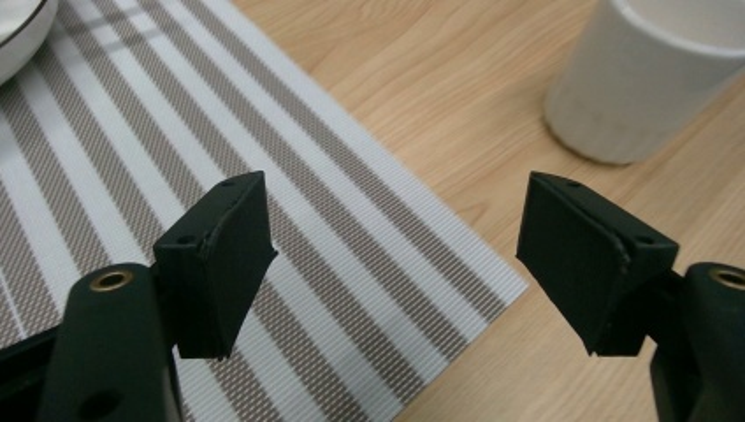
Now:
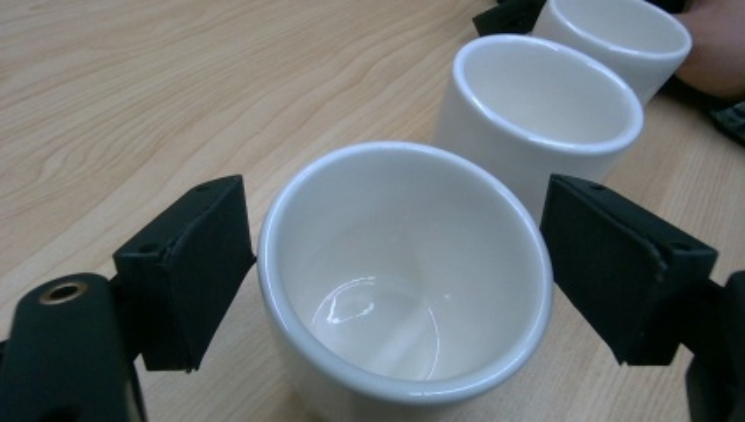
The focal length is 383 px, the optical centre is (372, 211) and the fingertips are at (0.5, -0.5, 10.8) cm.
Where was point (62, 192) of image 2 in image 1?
[377, 26]
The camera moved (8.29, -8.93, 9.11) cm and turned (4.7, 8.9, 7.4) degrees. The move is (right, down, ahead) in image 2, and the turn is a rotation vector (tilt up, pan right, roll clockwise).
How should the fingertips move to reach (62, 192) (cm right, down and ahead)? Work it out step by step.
In image 1: (377, 26)
Lens distortion: small
With the camera's turn undone = (377, 26) rotated by (-4.7, -8.9, -7.4) degrees = (297, 66)
Shift in x = 297 - 62 = 235 px
Pixels from centre = 297 - 372 = -75 px
Depth = (focal length * move right - pixels from centre * move ahead) / shift = (383 * 8.29 - (-75) * 9.11) / 235 = (3175.07 - (-683.25)) / 235 = 3858.32 / 235 = 16.4 cm
Right of the camera ≈ -13.5 cm
Down from the camera ≈ -0.8 cm
Offset = (right, down, depth) - fingertips = (-13.5, -0.8, 16.4) - (0.5, -0.5, 10.8) = (-14.0, -0.3, 5.6) cm
Between the fingers? no
